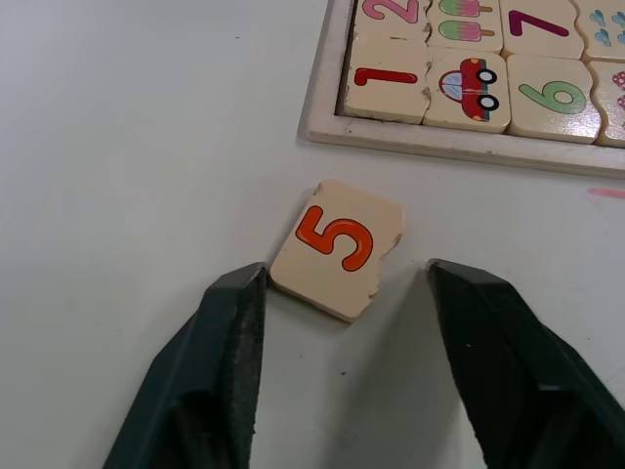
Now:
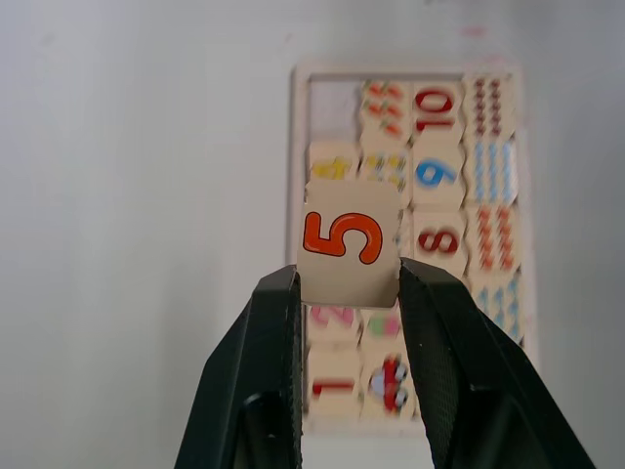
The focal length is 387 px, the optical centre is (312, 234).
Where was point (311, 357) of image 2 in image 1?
[356, 47]
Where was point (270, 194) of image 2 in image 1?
out of view
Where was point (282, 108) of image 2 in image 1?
out of view
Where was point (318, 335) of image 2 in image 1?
[370, 27]
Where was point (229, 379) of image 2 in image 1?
on the gripper
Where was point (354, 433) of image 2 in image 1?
[413, 139]
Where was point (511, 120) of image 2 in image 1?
out of view
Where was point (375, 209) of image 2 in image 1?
out of view
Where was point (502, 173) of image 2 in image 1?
out of view
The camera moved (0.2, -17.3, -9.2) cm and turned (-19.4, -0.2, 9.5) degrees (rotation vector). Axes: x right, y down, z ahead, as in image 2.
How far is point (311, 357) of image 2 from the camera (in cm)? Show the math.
In image 1: (356, 47)
Lens distortion: small
Corrected for the turn = (356, 47) rotated by (19.4, 0.2, -9.5) degrees = (317, -162)
Parallax in y = -162 − 357 = -519 px
Pixels from centre = -162 − 234 = -396 px
Depth = (focal length × move down − pixels from centre × move ahead) ÷ parallax = (387 × (-17.3) − (-396) × (-9.2)) ÷ (-519) = (-6695.1 − 3643.2) ÷ (-519) = -10338.3 ÷ (-519) = 19.9 cm
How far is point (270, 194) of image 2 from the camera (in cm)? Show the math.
In image 1: out of view, so can't triangulate
Estimated depth ≈ 21.1 cm
